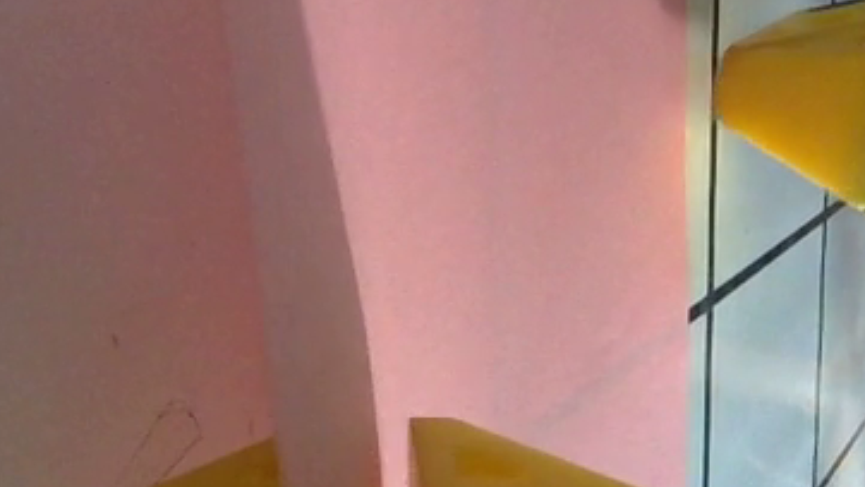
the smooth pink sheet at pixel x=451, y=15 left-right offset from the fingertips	0.4 in to the right
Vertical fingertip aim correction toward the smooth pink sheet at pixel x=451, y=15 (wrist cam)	Up
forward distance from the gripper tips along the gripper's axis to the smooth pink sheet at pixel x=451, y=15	2.6 in
